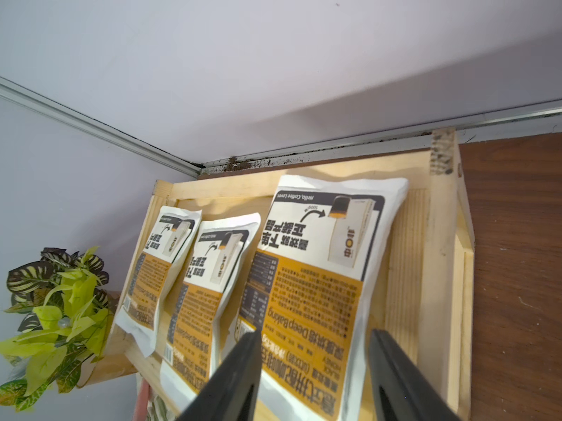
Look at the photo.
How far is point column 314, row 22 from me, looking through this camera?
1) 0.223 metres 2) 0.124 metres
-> 1)
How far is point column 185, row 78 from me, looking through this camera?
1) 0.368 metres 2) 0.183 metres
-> 1)
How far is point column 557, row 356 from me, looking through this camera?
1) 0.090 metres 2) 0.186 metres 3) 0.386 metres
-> 2)
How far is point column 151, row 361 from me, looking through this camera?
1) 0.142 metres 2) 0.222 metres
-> 2)
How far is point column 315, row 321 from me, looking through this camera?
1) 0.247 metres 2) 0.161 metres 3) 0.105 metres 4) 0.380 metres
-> 3)
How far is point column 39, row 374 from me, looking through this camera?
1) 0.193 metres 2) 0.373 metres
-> 2)
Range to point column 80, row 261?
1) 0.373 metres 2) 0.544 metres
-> 2)
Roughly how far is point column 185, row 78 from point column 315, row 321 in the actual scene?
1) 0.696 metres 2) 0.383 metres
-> 2)
